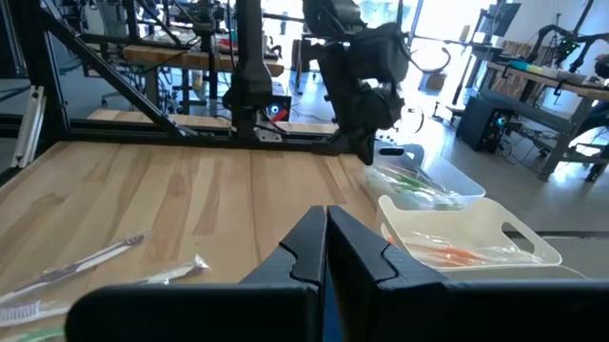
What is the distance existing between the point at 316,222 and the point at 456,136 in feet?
12.80

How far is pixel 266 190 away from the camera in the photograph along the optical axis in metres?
0.55

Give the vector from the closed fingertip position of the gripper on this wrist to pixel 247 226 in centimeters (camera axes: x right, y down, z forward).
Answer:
(-9.2, 6.8, 35.0)

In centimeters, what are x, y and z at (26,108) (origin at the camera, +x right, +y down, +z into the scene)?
(-48.6, -10.4, 53.9)

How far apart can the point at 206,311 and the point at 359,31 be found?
452mm

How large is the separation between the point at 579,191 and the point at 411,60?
3249mm

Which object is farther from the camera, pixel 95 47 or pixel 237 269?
pixel 95 47

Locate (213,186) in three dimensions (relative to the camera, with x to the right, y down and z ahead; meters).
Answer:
(-0.155, 0.032, 0.539)

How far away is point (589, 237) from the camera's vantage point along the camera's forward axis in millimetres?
2069

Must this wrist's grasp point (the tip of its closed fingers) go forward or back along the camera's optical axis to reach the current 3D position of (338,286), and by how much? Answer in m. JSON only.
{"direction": "back", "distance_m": 0.022}

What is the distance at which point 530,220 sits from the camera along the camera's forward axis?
216.5cm

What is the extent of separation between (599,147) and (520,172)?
0.81 metres

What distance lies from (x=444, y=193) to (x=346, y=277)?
469mm

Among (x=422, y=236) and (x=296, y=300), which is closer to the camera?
(x=296, y=300)

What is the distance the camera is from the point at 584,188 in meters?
2.77

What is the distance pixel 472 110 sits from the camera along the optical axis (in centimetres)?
327.4

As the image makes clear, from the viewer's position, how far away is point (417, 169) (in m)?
0.69

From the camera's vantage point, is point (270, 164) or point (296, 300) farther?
point (270, 164)

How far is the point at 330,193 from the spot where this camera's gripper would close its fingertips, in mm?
466

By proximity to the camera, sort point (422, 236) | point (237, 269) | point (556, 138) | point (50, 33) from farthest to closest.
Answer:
1. point (556, 138)
2. point (50, 33)
3. point (422, 236)
4. point (237, 269)

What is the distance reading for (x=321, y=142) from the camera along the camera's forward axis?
717 millimetres

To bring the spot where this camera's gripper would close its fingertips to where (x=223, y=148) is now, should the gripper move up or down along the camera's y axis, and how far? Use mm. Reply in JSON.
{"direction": "up", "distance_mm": 61}

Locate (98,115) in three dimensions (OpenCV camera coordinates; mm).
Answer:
(-485, -125, 730)

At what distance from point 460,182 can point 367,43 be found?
291 millimetres

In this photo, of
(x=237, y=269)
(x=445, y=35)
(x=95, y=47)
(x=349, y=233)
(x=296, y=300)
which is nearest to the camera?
(x=296, y=300)

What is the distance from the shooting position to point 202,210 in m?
0.48

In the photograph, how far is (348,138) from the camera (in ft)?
1.60
